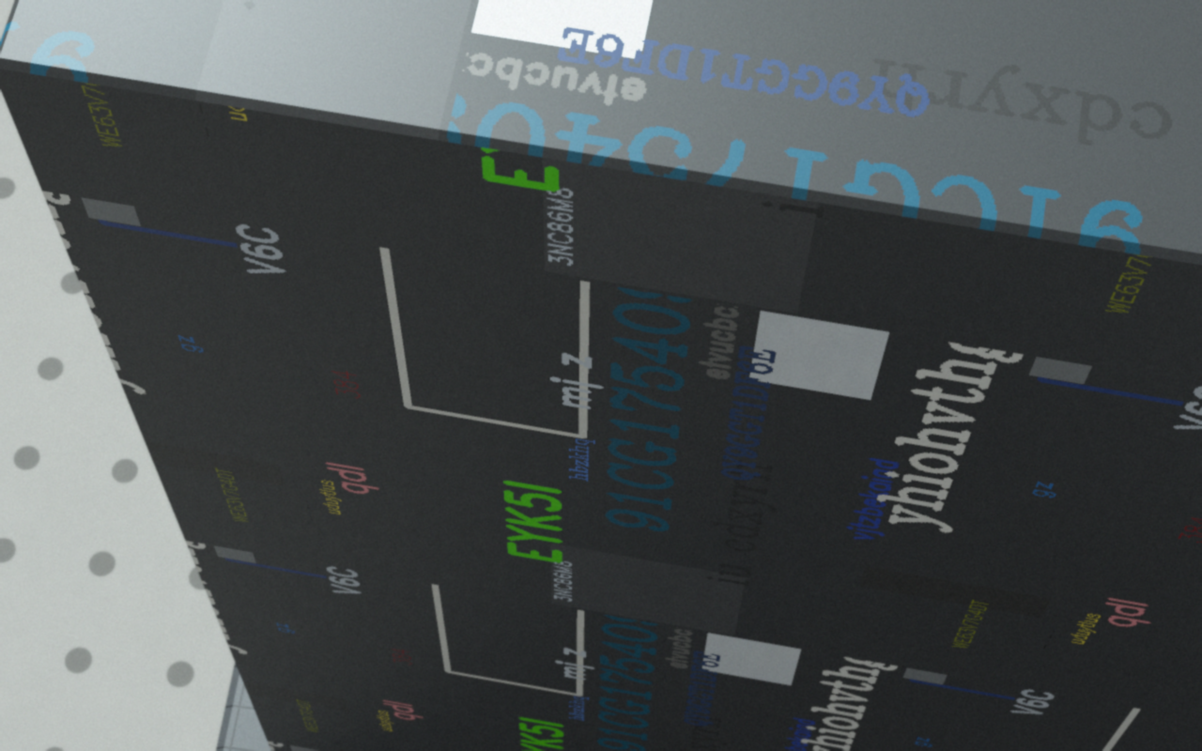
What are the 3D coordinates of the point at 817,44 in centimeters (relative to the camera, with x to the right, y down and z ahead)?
(2.2, -3.3, 23.4)

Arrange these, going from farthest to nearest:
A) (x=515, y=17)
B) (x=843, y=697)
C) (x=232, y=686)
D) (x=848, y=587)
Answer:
(x=232, y=686) → (x=843, y=697) → (x=848, y=587) → (x=515, y=17)

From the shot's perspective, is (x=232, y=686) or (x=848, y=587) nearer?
(x=848, y=587)

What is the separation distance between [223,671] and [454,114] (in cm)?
111.5

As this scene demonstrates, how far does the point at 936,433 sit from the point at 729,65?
59 millimetres

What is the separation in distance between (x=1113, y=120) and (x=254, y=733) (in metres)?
0.308

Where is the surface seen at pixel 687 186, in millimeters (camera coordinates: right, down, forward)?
(9, -19, 229)

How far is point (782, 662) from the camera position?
0.351 metres

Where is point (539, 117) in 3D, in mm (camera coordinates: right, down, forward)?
(-6, -26, 230)

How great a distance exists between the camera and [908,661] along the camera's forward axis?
341mm

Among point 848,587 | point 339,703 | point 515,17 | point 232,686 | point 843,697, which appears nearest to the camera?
point 515,17

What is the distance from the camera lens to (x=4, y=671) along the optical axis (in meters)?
1.309

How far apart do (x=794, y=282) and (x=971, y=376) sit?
0.026 metres

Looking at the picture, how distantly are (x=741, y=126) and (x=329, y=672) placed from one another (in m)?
0.194

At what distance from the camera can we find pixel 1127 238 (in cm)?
22.5

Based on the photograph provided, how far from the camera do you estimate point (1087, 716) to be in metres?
0.348

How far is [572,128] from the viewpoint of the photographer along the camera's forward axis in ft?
0.754

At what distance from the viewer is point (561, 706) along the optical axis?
1.284 ft

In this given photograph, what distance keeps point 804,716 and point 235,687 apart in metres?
0.169

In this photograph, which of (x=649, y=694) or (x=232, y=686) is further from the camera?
(x=232, y=686)

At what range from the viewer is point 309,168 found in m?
0.240

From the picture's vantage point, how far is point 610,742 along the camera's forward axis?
405 mm

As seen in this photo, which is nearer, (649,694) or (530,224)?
(530,224)
